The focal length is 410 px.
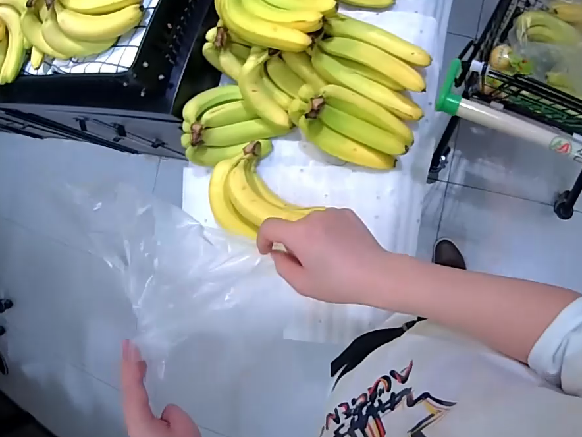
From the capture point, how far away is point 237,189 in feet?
2.340

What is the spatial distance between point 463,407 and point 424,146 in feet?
1.950

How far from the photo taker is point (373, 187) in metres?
0.743

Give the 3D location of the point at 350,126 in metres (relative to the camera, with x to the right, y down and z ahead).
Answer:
(0.100, -0.162, 0.700)

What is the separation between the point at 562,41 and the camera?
2.681ft

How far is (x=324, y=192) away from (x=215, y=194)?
21.3 cm

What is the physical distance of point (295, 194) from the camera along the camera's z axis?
2.605ft

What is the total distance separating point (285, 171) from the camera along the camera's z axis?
31.50 inches

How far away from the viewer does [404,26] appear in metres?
0.750

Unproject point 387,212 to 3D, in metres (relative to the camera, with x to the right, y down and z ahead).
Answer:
(0.177, -0.012, 0.728)

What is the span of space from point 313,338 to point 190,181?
0.410m

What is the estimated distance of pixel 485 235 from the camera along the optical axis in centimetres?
135.3

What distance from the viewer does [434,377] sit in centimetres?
32.2

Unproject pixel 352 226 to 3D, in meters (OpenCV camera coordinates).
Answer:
(0.057, 0.007, 0.374)

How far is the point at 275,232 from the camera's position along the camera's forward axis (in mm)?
382
